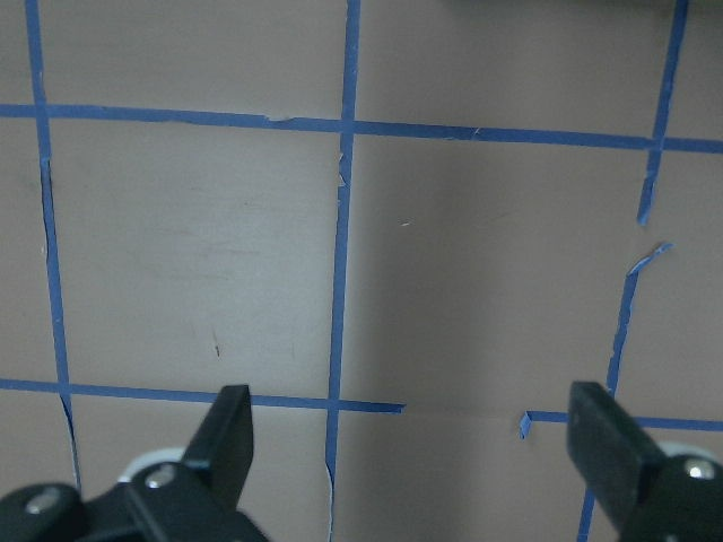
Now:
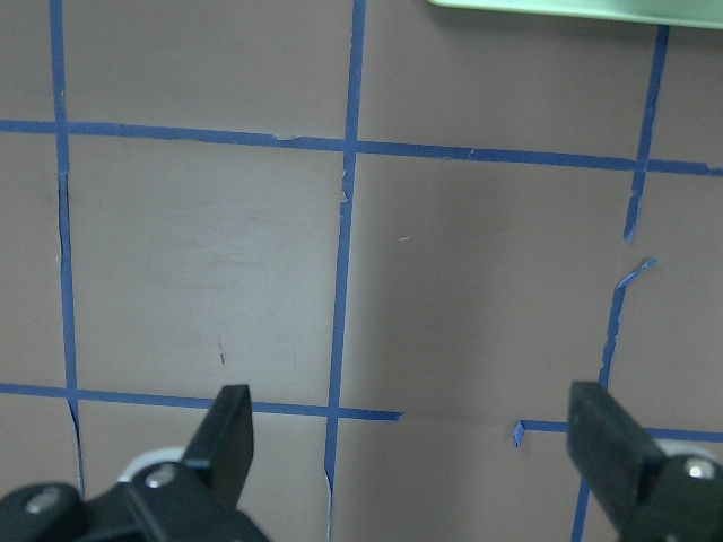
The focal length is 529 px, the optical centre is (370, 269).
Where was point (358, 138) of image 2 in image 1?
[355, 118]
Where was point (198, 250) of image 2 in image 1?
[189, 238]
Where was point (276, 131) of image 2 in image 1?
[268, 112]
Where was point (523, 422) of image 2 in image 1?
[530, 413]
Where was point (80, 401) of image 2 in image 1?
[73, 395]
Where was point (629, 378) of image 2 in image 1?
[641, 368]
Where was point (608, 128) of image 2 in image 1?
[622, 104]
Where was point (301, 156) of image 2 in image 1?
[295, 138]
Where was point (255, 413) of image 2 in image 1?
[254, 407]
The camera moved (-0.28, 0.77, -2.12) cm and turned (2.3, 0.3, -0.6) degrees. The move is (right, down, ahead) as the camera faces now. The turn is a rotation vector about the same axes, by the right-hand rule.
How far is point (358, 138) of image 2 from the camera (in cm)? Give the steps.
In image 1: (355, 118)
Lens distortion: small
Without the rotation = (355, 118) rotated by (-2.3, -0.3, 0.6) degrees = (354, 141)
Parallax in x = 354 - 358 = -4 px, too small to triangulate
Depth: about 43.3 cm
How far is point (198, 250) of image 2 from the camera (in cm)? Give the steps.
In image 1: (189, 238)
Lens distortion: small
Without the rotation = (189, 238) rotated by (-2.3, -0.3, 0.6) degrees = (186, 257)
Parallax in x = 186 - 198 = -12 px
Pixels from centre = 186 - 370 = -184 px
Depth = (focal length * move right - pixels from centre * move ahead) / parallax = (529 * (-0.28) - (-184) * (-2.12)) / (-12) = (-148.12 - 390.08) / (-12) = -538.2 / (-12) = 44.9 cm
